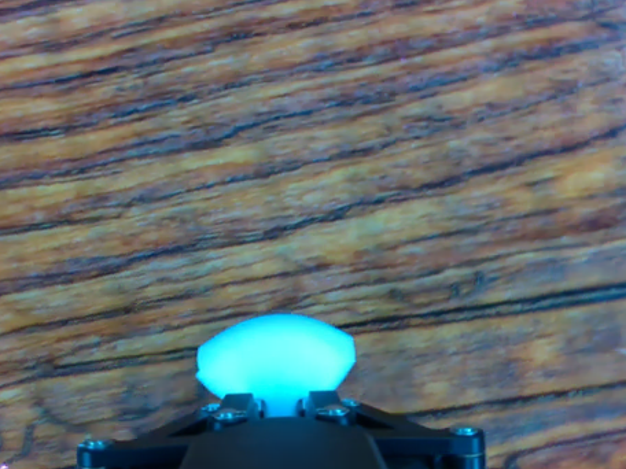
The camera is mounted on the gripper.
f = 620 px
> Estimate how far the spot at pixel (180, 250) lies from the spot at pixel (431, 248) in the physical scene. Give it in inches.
about 4.5 inches
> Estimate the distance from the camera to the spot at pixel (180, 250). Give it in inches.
about 11.0 inches
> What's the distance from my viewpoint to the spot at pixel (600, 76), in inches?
about 11.4 inches
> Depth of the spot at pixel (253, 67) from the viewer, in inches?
about 11.1 inches
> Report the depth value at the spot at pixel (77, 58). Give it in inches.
about 10.9 inches
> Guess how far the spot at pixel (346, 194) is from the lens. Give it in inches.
about 11.2 inches
